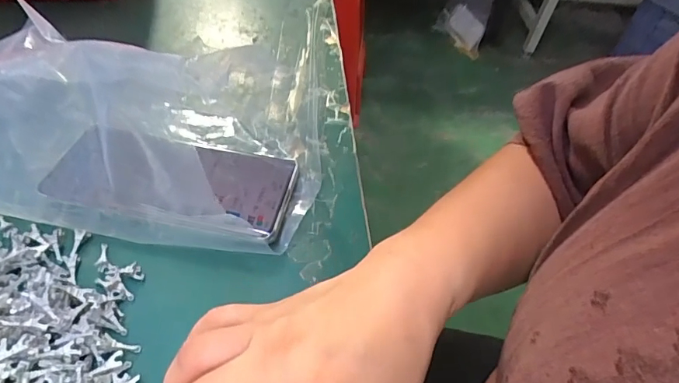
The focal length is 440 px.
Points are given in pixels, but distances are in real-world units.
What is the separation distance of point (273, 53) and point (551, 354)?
0.353m

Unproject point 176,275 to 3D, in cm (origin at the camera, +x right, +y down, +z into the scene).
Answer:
(-10.2, 5.2, 27.7)

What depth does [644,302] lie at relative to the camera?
0.522ft

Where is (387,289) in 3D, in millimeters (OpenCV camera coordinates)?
(22, 46, 208)

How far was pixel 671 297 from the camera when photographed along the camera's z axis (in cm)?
15.4

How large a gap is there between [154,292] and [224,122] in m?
0.151

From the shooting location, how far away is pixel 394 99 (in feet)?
5.215

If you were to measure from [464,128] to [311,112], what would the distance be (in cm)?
121.5

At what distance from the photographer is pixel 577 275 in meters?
0.190

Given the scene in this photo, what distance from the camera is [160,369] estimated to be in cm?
24.1

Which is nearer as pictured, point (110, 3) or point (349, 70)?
point (110, 3)

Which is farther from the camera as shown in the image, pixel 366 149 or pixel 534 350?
pixel 366 149

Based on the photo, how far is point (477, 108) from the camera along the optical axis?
161.8cm

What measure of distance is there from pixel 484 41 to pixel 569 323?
1.944 metres

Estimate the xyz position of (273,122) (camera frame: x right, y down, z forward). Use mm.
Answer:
(-54, -57, 365)

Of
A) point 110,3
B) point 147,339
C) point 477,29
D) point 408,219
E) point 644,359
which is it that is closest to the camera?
point 644,359

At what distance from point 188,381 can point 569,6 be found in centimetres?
215.3

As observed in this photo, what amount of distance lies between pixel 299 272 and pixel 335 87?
19.8 centimetres

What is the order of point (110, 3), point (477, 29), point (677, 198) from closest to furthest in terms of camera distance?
1. point (677, 198)
2. point (110, 3)
3. point (477, 29)

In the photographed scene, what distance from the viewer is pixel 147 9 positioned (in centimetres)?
45.9

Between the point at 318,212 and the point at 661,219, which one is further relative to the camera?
the point at 318,212

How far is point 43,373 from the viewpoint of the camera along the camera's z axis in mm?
212

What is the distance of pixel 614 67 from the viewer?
0.314 meters
